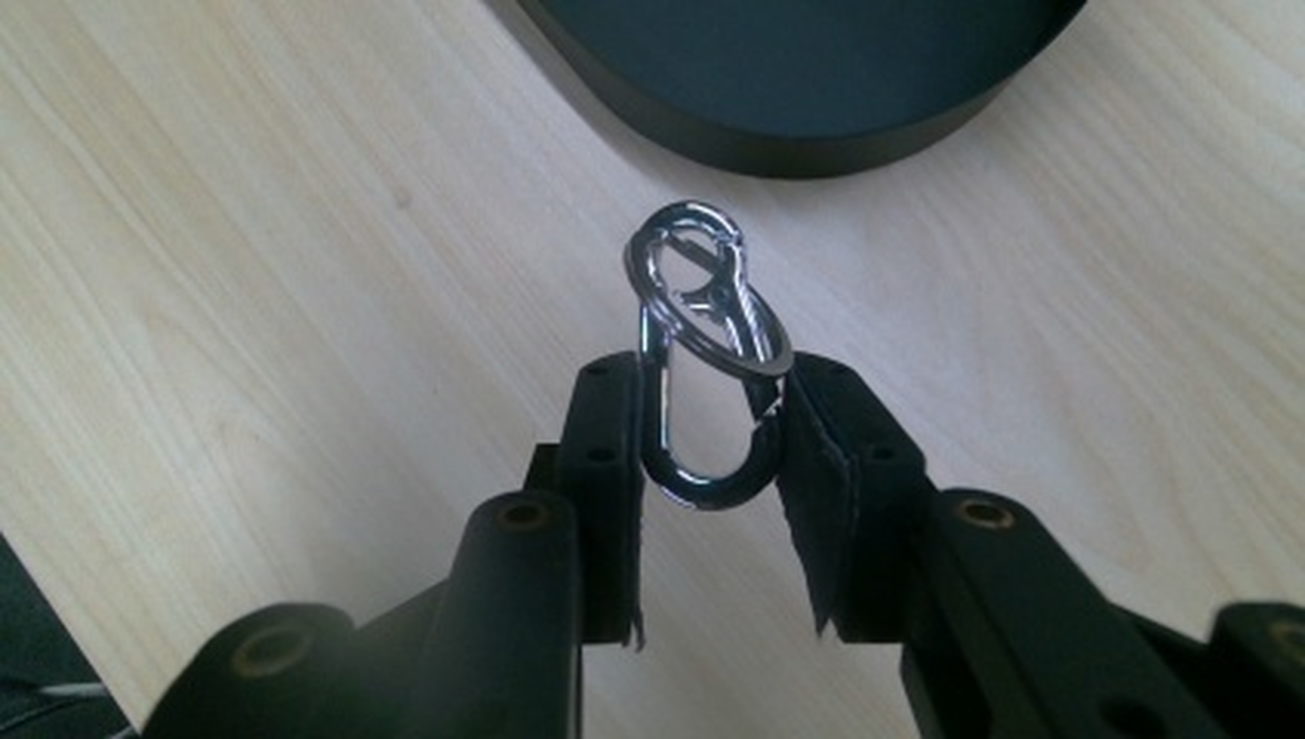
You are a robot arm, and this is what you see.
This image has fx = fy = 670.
### Judging by the image, how wide do you think the silver carabiner clip is (cm)?
Measured across, the silver carabiner clip comes to 2.4 centimetres.

### What's the z-distance of the silver carabiner clip from the camera (cm)?
The silver carabiner clip lies at roughly 10.4 centimetres from the camera.

### So how long's the silver carabiner clip (cm)?
The maximum extent of the silver carabiner clip is roughly 4.9 centimetres.

